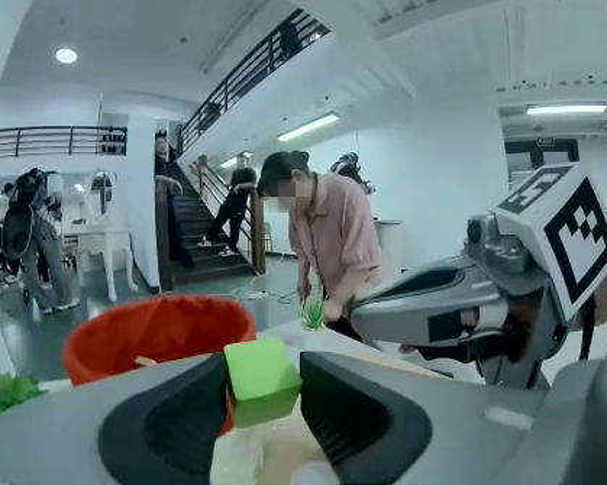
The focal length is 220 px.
### Which of these is closer to the viewer: the orange container at x=139, y=343 or the green block at x=262, y=381? Use a full sentence.
The nearer to the camera, of the orange container at x=139, y=343 and the green block at x=262, y=381, is the green block.

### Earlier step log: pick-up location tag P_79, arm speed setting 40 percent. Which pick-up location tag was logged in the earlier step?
P_79

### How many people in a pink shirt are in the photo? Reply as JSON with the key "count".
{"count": 1}

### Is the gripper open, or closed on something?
Closed on a block

### Guess how far point x=400, y=291 is from the lens. Use a full sentence.
Point x=400, y=291 has a depth from the camera of 0.174 m.

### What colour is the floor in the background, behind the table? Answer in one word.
Green

